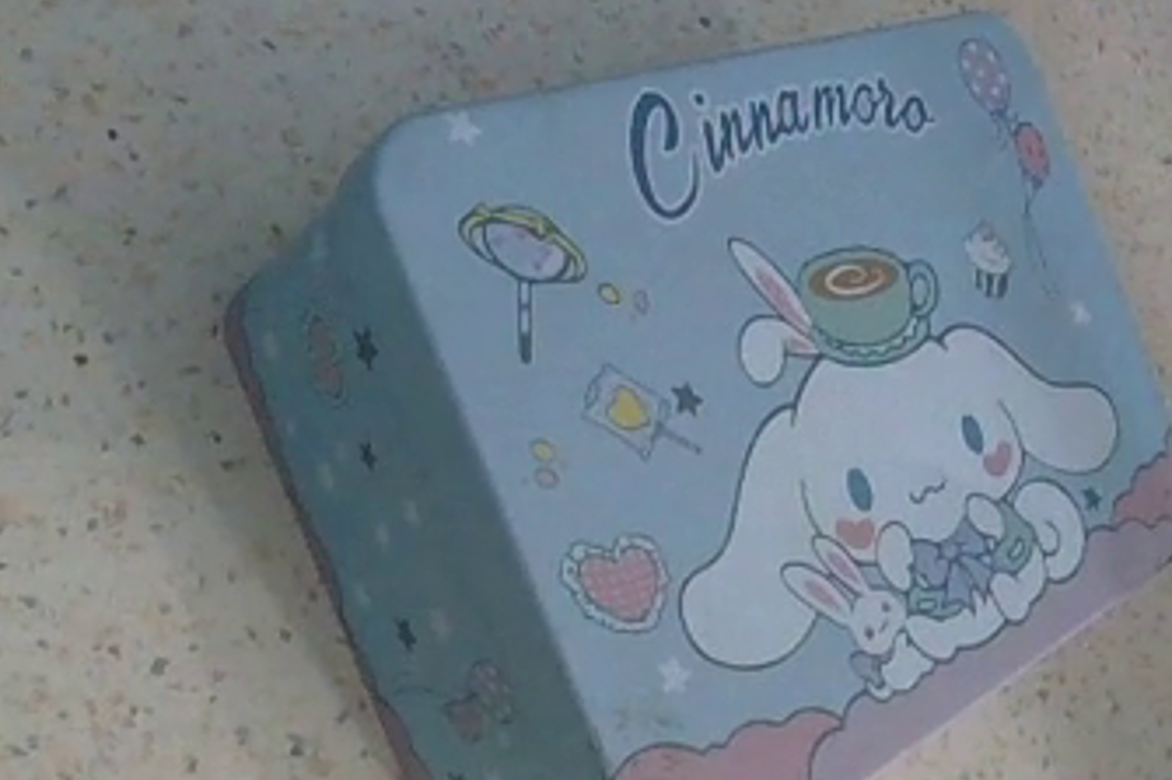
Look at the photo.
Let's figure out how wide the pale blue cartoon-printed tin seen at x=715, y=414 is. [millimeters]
I'd estimate 125 millimeters.
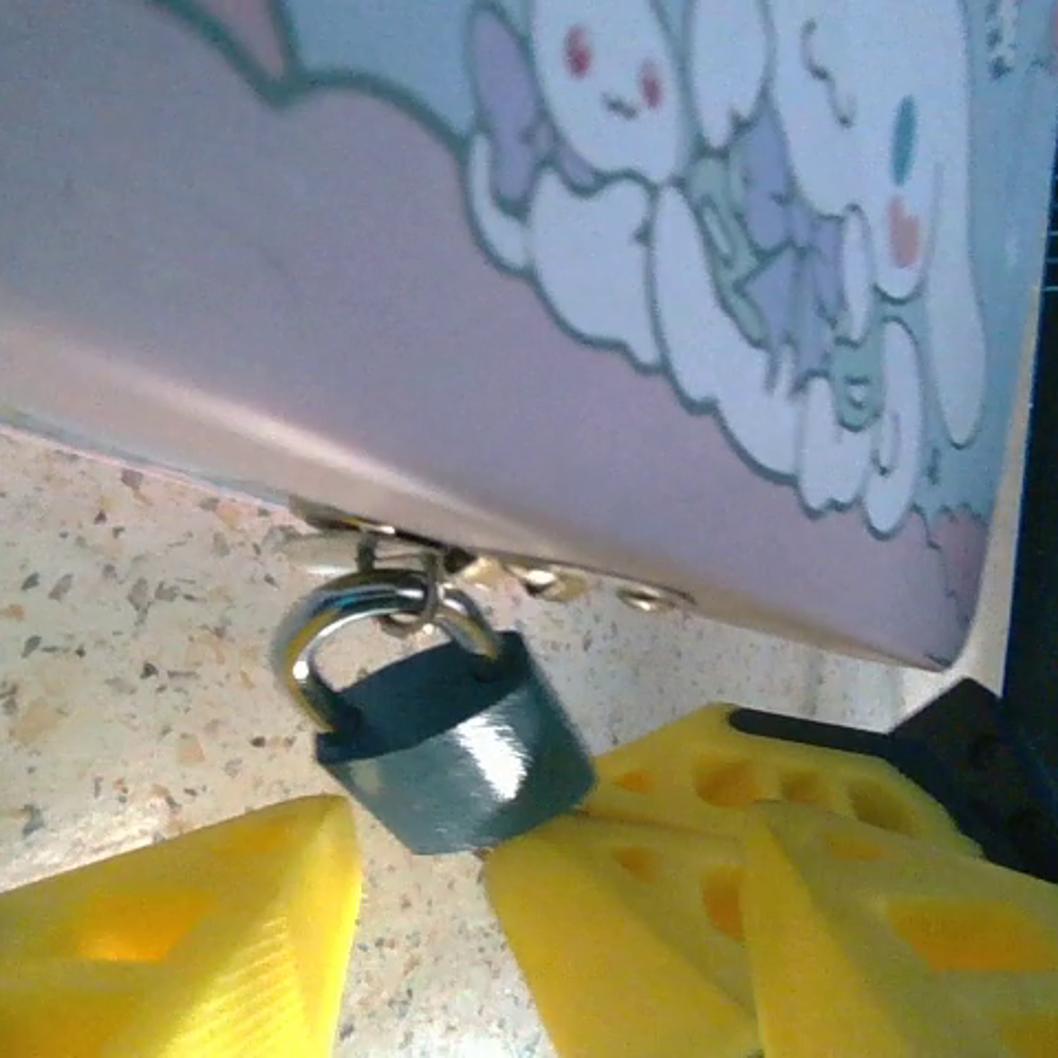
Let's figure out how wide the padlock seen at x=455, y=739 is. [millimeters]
I'd estimate 23 millimeters.
